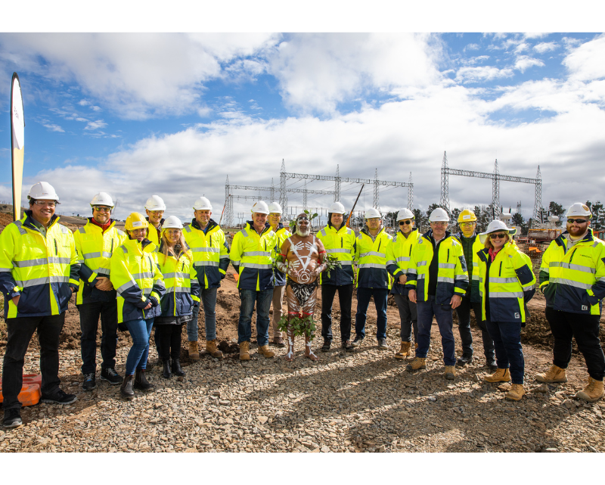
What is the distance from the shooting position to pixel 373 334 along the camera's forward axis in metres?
7.85

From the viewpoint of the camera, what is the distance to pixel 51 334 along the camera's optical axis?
440cm

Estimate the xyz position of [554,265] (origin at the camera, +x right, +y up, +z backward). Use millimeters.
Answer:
(3715, -345, -5102)

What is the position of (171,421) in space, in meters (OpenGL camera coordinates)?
(-1.57, -2.14, -4.14)

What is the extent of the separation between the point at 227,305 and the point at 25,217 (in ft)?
22.2

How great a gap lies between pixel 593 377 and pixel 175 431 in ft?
18.3

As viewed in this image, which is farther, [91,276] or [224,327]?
[224,327]

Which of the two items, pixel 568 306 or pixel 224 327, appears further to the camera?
pixel 224 327

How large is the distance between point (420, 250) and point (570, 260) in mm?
2018

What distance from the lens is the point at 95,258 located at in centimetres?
486

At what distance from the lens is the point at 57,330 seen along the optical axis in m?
4.44

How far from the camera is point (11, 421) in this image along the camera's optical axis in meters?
3.95

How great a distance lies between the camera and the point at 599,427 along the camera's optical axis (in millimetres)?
4203

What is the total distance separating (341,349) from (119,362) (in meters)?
4.02

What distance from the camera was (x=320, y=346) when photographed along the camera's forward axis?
6.91m

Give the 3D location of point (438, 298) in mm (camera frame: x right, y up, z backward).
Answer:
(2156, -889, -5500)

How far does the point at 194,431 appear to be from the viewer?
13.0 ft

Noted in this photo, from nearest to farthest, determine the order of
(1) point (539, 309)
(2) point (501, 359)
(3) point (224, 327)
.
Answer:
(2) point (501, 359) < (3) point (224, 327) < (1) point (539, 309)

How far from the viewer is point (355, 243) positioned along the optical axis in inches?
272

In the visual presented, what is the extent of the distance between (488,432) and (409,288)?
2.40 m

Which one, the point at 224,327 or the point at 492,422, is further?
the point at 224,327

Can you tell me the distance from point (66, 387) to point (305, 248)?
13.6ft

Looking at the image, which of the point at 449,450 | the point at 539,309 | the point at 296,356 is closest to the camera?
the point at 449,450
